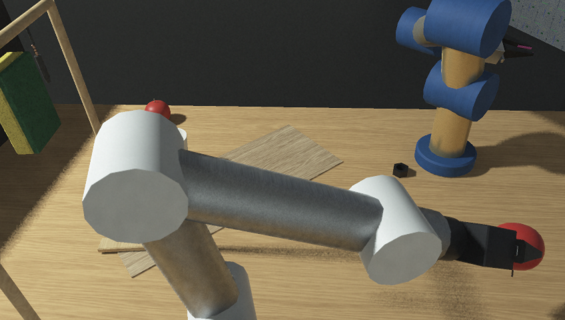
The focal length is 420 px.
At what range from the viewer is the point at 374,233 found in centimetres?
43.7

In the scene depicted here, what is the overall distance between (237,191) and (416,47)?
0.859m

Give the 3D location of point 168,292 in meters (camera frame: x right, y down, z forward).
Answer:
(-0.203, 0.235, 0.752)

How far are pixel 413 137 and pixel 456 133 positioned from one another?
176 mm

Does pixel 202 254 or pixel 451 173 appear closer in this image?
pixel 202 254

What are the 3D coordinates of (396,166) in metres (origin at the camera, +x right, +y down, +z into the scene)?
(0.262, 0.015, 0.972)

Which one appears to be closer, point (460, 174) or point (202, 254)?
point (202, 254)

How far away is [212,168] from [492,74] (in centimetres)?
67.5

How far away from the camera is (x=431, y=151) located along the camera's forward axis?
97.7 centimetres

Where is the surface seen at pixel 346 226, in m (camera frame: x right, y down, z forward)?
(0.065, 0.067, 0.426)

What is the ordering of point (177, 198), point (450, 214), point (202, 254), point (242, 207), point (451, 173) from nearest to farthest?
point (177, 198)
point (242, 207)
point (202, 254)
point (450, 214)
point (451, 173)

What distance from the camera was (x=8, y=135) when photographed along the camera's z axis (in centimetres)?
45.2

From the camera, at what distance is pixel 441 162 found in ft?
3.102

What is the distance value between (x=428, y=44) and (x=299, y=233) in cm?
73.4

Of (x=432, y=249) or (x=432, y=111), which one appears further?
(x=432, y=111)

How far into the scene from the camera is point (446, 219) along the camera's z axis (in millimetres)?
498

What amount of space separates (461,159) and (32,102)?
83.4 cm

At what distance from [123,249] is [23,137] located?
0.420 meters

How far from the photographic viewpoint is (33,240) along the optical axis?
86.5cm

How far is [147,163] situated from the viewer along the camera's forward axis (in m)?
0.338

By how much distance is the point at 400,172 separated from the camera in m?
0.952

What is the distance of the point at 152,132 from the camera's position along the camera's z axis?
37.6cm

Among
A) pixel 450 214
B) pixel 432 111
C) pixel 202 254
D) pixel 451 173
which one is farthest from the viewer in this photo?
pixel 432 111
